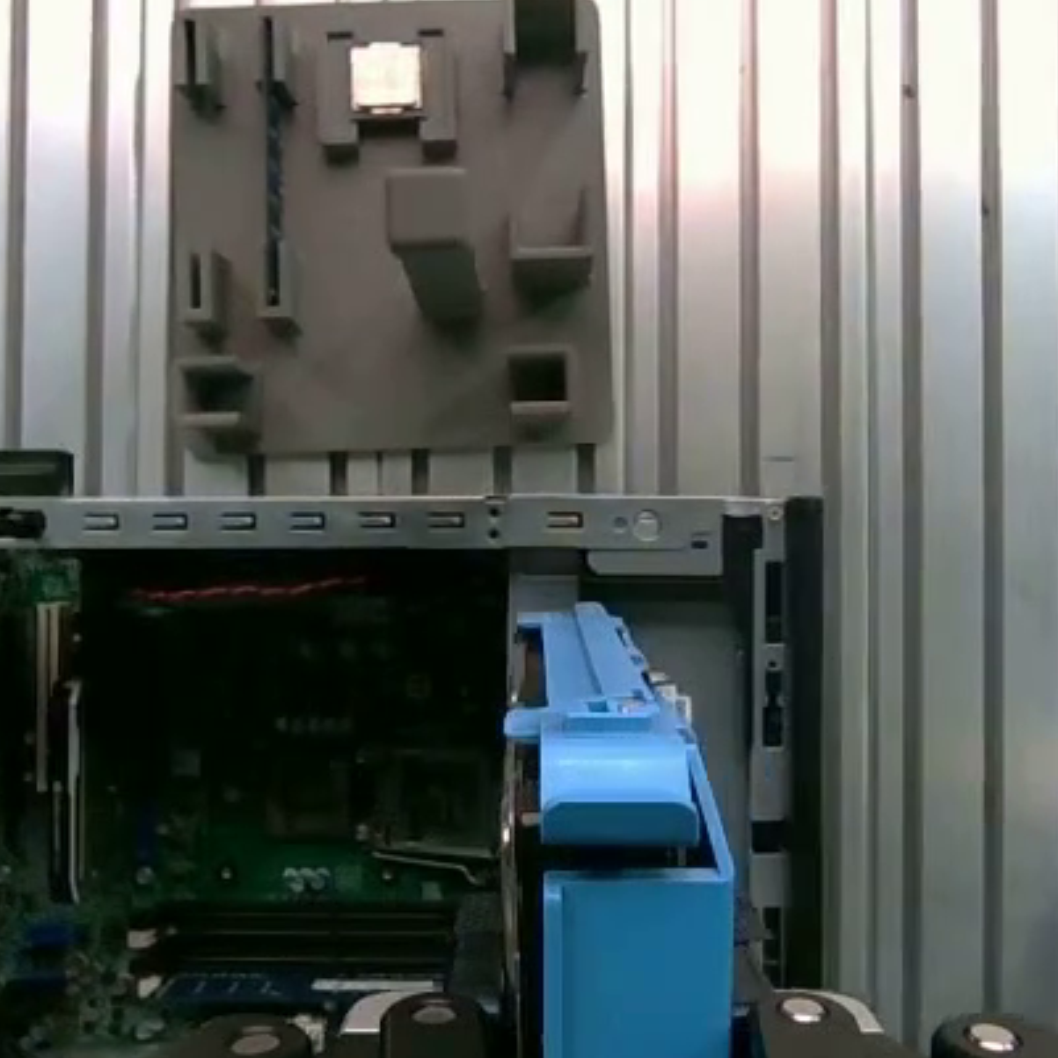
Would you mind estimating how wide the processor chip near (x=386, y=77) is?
0.032 meters
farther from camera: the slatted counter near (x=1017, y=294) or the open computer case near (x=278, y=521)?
the slatted counter
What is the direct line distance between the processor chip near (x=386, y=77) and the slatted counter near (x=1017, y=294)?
0.323 meters
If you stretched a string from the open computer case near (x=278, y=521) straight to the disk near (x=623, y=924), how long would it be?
0.244 meters
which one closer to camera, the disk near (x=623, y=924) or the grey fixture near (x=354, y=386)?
the disk
